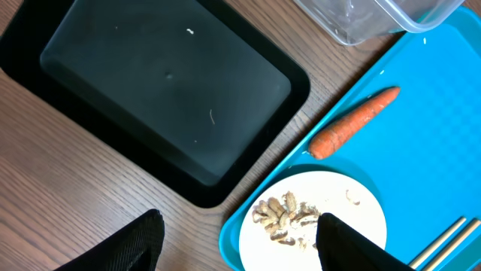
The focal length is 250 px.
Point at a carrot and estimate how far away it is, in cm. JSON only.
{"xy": [338, 132], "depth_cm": 27.4}
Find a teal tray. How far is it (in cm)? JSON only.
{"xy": [411, 156], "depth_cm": 31.2}
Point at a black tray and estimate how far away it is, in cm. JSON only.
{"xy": [224, 71], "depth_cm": 28.0}
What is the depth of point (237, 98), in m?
0.286
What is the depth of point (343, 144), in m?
0.304
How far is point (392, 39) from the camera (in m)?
0.285
